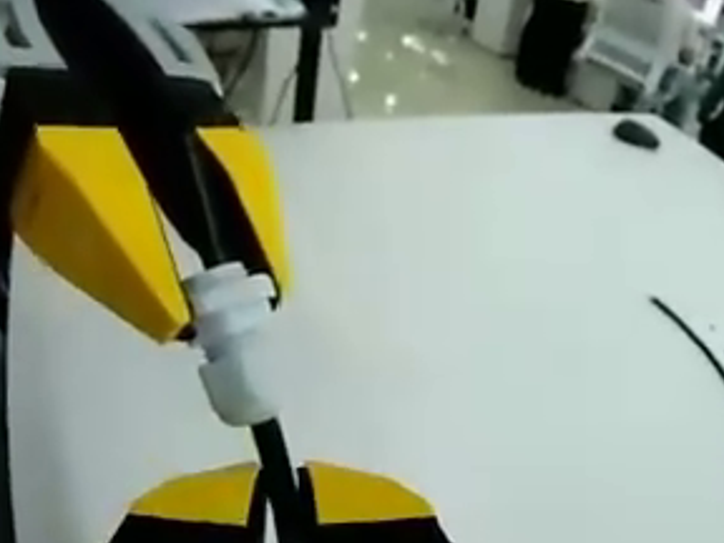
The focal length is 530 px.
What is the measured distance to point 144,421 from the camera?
0.296 m

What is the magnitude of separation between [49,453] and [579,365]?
0.385 m

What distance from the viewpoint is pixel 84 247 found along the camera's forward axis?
0.306ft

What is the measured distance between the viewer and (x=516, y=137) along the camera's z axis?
0.750 m

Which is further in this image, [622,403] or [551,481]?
[622,403]

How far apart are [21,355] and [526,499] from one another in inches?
13.53

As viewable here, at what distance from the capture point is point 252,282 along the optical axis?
4.13 inches

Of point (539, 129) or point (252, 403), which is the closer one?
point (252, 403)

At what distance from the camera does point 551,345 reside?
0.420 metres

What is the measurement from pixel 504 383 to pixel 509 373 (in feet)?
0.039

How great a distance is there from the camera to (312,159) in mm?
583

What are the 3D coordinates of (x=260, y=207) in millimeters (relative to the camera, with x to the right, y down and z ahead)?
(-24, -15, 125)

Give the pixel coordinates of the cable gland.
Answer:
[230, 325]

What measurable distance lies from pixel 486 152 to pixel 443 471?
1.566 feet

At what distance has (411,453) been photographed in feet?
1.052

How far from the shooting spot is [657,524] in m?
0.298

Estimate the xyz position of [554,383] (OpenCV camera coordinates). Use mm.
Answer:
(150, 88, 387)

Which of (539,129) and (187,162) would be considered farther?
(539,129)
